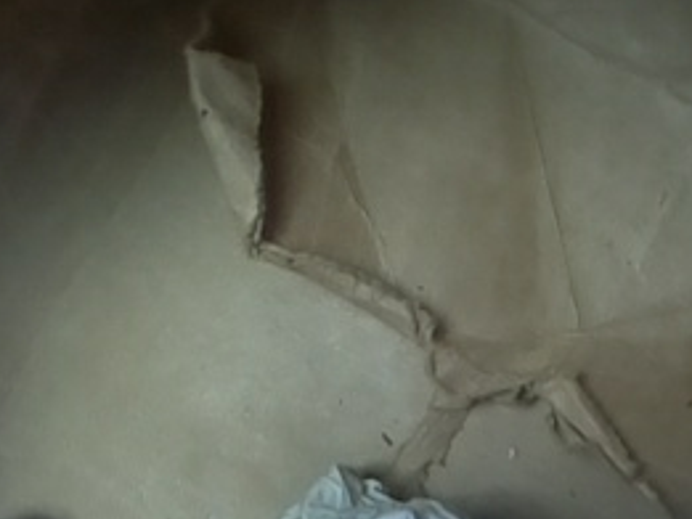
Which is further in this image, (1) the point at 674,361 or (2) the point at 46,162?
(2) the point at 46,162

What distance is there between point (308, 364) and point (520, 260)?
0.036m

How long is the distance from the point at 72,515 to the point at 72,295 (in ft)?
0.123

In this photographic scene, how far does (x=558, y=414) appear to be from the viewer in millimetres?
125

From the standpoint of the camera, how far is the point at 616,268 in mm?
131

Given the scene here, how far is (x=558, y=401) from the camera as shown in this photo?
125 mm

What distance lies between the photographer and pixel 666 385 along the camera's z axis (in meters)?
0.126

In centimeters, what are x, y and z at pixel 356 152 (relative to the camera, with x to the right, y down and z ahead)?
(0.2, -1.6, 13.6)

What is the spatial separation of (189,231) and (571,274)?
0.062 meters

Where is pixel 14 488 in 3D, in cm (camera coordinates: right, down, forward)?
(-5.7, 3.9, 14.4)

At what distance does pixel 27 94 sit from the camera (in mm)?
147

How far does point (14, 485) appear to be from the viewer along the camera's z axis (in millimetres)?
144

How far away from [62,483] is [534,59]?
10.3 centimetres

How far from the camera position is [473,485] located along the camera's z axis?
5.10 inches

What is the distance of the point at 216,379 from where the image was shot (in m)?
0.141

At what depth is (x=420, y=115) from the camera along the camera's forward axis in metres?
0.138

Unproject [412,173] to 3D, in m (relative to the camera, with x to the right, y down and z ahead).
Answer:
(0.010, -0.013, 0.135)
